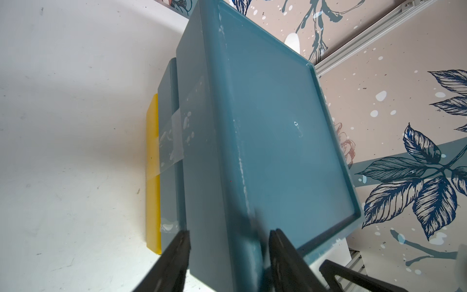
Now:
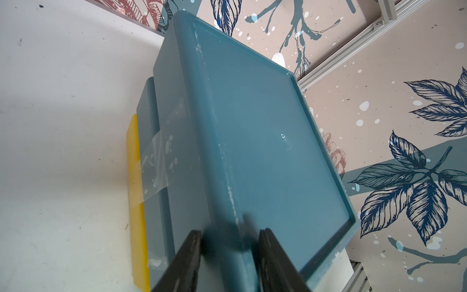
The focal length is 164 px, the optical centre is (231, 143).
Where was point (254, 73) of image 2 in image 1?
[265, 47]
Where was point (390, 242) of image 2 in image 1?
[392, 235]
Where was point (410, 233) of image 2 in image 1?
[414, 227]
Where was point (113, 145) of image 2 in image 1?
[127, 117]
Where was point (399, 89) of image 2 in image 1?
[421, 79]
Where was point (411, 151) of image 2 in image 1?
[426, 145]
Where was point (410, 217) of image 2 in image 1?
[416, 211]
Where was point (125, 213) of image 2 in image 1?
[138, 179]
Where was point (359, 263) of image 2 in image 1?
[358, 251]
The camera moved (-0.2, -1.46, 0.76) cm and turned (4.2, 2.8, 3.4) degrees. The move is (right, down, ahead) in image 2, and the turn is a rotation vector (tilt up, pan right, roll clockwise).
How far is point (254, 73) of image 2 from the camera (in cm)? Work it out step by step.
Same point in image 1: (265, 47)
Lens distortion: small, but non-square pixels can throw off triangulation
Estimated depth ~ 17.7 cm
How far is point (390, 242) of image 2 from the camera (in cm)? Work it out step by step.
Same point in image 1: (392, 235)
Lens distortion: small, but non-square pixels can throw off triangulation
Estimated depth ~ 55.9 cm
